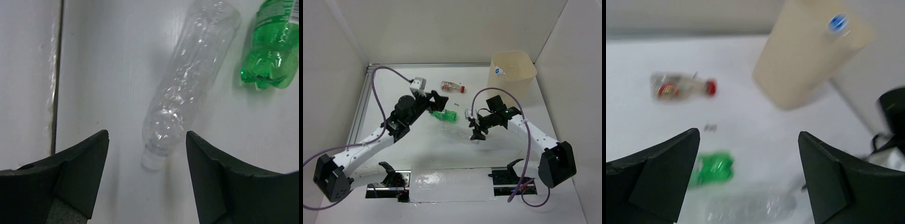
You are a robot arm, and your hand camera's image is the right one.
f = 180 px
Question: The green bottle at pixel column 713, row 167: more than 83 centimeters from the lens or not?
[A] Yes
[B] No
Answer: B

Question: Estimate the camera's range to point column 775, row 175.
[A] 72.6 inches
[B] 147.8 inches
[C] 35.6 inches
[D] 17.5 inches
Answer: D

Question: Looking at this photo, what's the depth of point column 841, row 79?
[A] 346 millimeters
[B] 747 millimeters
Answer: B

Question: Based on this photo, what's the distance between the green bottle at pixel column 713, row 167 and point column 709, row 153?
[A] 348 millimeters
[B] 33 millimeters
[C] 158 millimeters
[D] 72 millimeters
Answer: D

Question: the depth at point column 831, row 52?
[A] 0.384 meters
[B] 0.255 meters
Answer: A

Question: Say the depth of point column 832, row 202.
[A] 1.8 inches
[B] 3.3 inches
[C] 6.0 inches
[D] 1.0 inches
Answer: B

